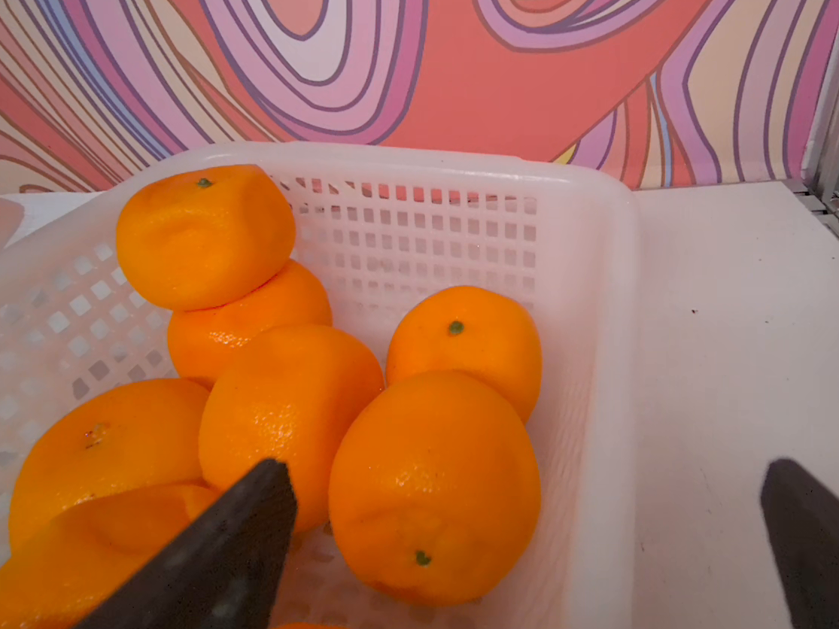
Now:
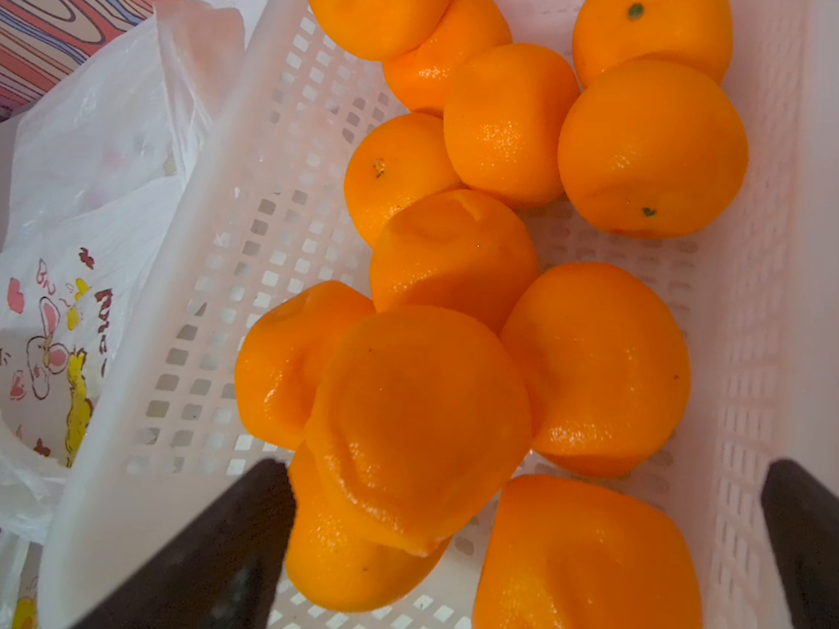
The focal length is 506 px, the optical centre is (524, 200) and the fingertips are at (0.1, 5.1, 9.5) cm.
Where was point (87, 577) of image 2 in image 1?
out of view
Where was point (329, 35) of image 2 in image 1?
[122, 266]
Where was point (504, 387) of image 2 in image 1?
out of view
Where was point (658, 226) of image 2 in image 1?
[430, 583]
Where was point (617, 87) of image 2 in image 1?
[421, 393]
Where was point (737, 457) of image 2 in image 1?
out of view
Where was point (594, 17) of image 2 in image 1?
[415, 325]
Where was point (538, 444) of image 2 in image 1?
out of view
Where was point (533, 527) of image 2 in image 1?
out of view
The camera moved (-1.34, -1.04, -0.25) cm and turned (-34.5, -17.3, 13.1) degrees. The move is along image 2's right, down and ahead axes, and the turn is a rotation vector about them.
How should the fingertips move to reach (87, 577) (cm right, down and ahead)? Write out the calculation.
In image 1: out of view, so can't triangulate
Depth ≈ 15.7 cm
Right of the camera ≈ -13.6 cm
Down from the camera ≈ 11.0 cm
From the fingertips = (right, down, depth) - fingertips = (-13.6, 11.0, 15.7) - (0.1, 5.1, 9.5) = (-13.7, 5.9, 6.2) cm
Between the fingers? no
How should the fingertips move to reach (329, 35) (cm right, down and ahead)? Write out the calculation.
In image 1: (122, 266)
Lens distortion: small, but non-square pixels can throw off triangulation
Depth ≈ 24.1 cm
Right of the camera ≈ -9.3 cm
Down from the camera ≈ -7.3 cm
From the fingertips = (right, down, depth) - fingertips = (-9.3, -7.3, 24.1) - (0.1, 5.1, 9.5) = (-9.4, -12.4, 14.6) cm
Between the fingers? no
